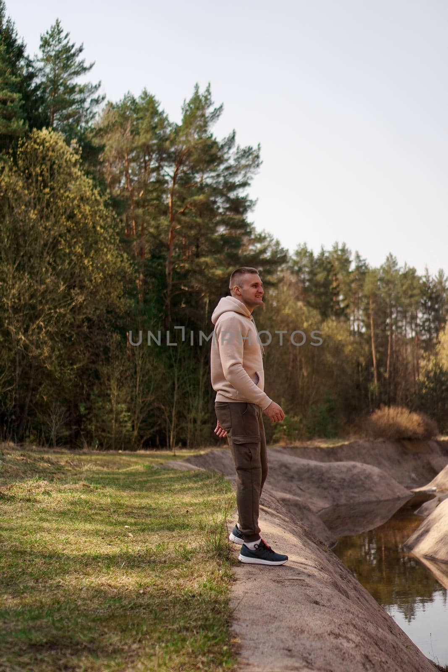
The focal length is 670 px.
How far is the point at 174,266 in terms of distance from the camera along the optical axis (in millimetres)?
28047

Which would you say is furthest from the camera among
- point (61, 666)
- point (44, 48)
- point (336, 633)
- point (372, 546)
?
point (44, 48)

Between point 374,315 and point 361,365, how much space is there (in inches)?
337

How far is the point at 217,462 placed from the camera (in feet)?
65.2

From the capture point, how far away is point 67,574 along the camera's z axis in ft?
15.4

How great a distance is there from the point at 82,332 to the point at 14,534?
15.5 meters

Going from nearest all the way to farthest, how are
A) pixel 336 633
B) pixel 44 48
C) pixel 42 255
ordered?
pixel 336 633, pixel 42 255, pixel 44 48

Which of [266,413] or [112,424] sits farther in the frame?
[112,424]

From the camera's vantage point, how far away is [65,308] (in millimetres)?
19422

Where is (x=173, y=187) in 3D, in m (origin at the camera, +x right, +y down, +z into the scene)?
(-2.15, -6.27, 28.16)

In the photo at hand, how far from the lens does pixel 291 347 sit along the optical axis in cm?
3584

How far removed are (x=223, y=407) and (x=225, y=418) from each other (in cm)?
9

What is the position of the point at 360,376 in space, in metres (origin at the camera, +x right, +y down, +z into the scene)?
(8.52, 2.53, 41.62)

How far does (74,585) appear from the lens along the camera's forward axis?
14.4 ft

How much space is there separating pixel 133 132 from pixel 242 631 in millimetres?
27876

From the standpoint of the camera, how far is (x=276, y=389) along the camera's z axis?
99.4 ft

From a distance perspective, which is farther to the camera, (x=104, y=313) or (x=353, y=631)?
(x=104, y=313)

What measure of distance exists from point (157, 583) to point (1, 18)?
2295 cm

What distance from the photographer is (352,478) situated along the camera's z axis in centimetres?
2283

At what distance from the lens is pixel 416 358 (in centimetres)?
4809

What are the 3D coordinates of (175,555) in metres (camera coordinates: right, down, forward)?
(-0.40, 1.79, 5.46)

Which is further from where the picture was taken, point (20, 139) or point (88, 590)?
point (20, 139)

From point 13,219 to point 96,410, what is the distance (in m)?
6.55
